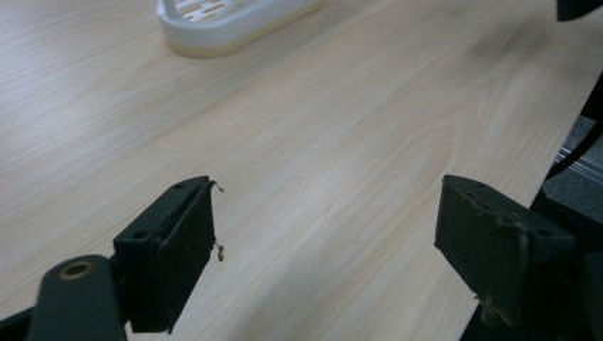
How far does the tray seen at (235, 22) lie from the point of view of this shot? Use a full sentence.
The distance from the camera to the tray seen at (235, 22) is 22.9 cm.
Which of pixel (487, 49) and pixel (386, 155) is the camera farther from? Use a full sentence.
As for pixel (487, 49) and pixel (386, 155), the farther away is pixel (487, 49).
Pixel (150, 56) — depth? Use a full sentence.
In this image, the depth of pixel (150, 56) is roughly 23.4 cm.
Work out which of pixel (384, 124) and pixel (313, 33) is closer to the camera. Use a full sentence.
Of pixel (384, 124) and pixel (313, 33), the one in front from the camera's view is pixel (384, 124).
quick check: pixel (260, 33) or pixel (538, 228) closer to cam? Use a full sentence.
In this photo, of pixel (260, 33) and pixel (538, 228), the one closer to the camera is pixel (538, 228).
